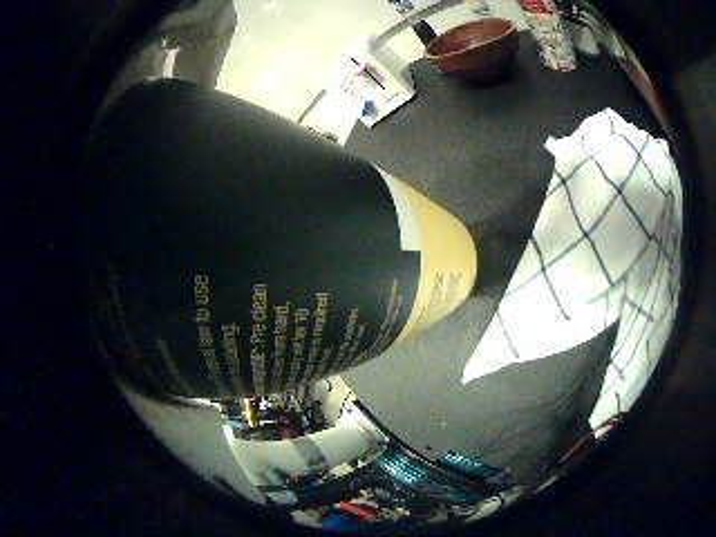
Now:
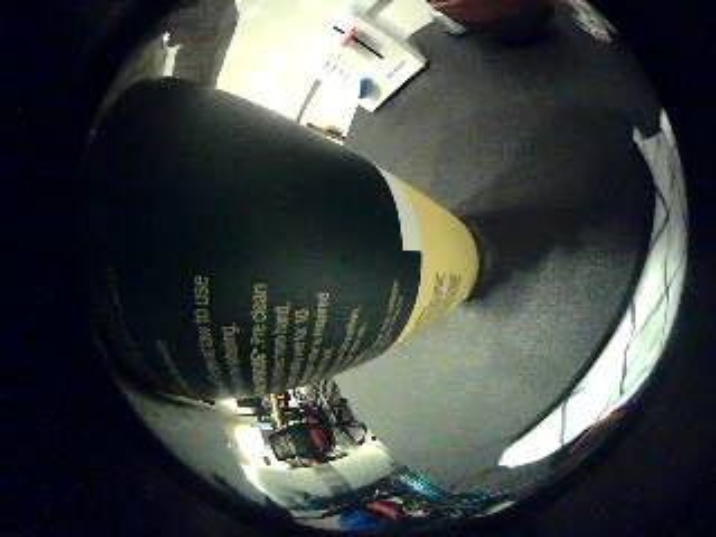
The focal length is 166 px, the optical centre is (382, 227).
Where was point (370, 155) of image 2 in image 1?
[368, 157]
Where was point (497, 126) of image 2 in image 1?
[451, 146]
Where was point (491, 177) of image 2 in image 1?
[441, 176]
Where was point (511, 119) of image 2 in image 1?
[460, 141]
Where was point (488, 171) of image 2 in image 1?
[441, 172]
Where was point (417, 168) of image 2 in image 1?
[398, 171]
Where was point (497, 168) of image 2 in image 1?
[446, 171]
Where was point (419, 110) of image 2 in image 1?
[404, 132]
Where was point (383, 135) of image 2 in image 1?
[377, 147]
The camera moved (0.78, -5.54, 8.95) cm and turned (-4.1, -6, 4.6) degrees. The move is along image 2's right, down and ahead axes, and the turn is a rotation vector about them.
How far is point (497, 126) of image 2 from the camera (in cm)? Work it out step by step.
In image 1: (451, 146)
Lens distortion: too large to triangulate
Depth ~ 12.8 cm
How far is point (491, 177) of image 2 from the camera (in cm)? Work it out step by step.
In image 1: (441, 176)
Lens distortion: too large to triangulate
Depth ~ 13.1 cm
